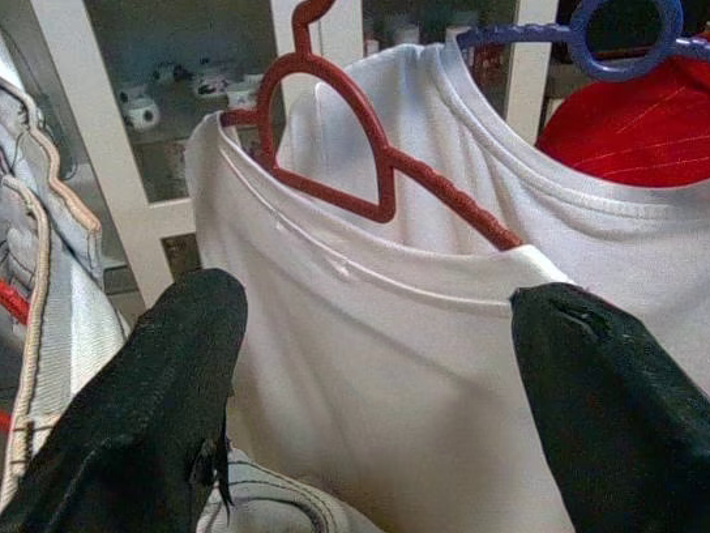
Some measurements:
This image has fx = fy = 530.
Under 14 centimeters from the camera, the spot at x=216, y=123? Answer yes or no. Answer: no
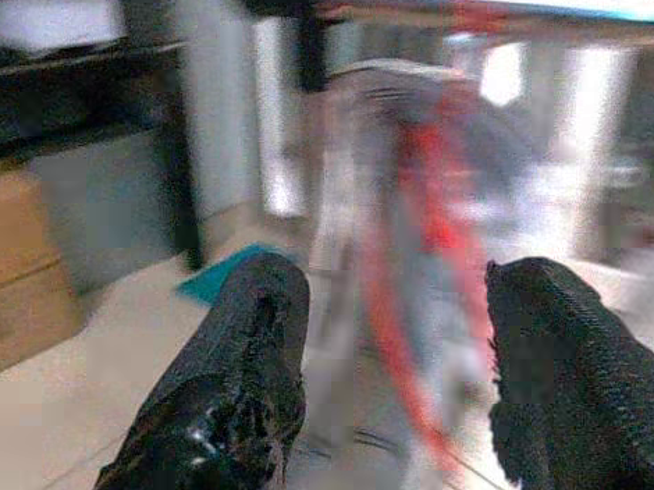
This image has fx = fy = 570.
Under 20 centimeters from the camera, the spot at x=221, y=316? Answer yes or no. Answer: yes
